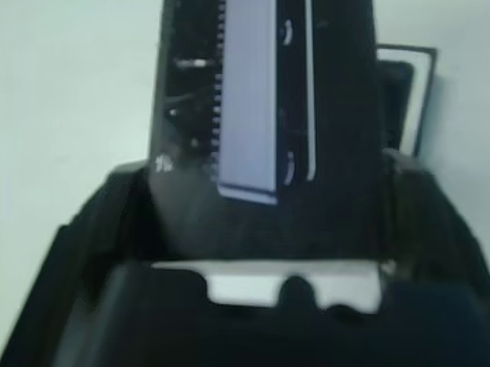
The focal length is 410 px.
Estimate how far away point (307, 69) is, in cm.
10.3
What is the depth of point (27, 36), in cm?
32.8
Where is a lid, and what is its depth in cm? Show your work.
Location: (267, 57)
Opposite edges: (158, 66), (374, 66)
Apparent size = 374 - 158 = 216 px
Real size ≈ 5.5 cm
Depth = focal length · real size / apparent size = 410 · 5.5 / 216 = 10.4 cm
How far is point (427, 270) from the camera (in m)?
0.075
